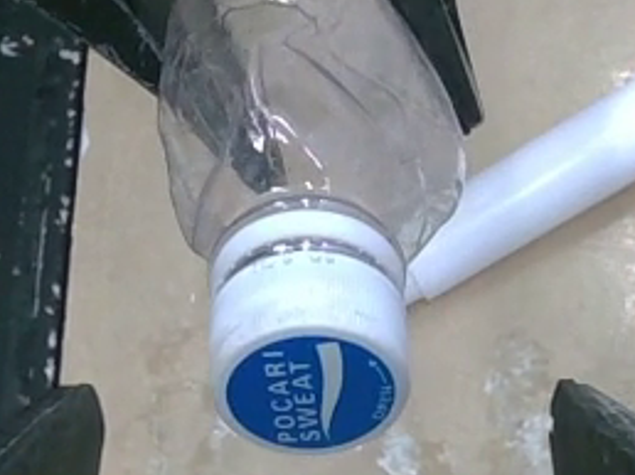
If the bottle near [308, 129] were laid flat and centered on top of the cap near [308, 363], would it overhang the edges?
Answer:
yes
Would a negative result for the width of the cap near [308, 363] minus the width of the bottle near [308, 129] indicate a calculation mistake?
Answer:
no
